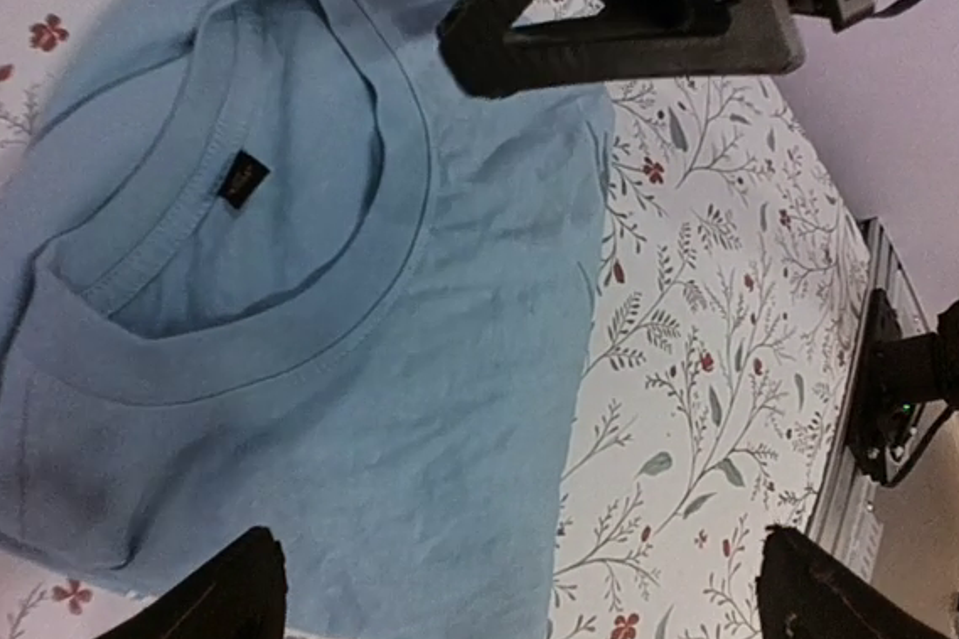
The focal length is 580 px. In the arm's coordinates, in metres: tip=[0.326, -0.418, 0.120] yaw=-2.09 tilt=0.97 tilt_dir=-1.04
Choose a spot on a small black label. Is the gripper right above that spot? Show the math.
Small black label: at (246, 172)
Going straight down, the gripper lands at: (354, 525)
Error right in the picture: about -0.049 m
Error up in the picture: about 0.101 m
Picture right, in the arm's axes = (cos(yaw), sin(yaw)) = (cos(-2.09), sin(-2.09)) = (-0.496, -0.868)
Picture up, in the arm's axes = (-sin(yaw), cos(yaw)) = (0.868, -0.496)
Move = error right * picture right + error up * picture up = -0.049 * (-0.496, -0.868) + 0.101 * (0.868, -0.496) = (0.112, -0.008) m
Target = tip + move = (0.326, -0.418) + (0.112, -0.008) = (0.438, -0.426) m
Length of the move = sqrt(0.112^2 + (-0.008)^2) = 0.112 m
Lined up (within 0.02 m)? 0.112 >= 0.02, so no
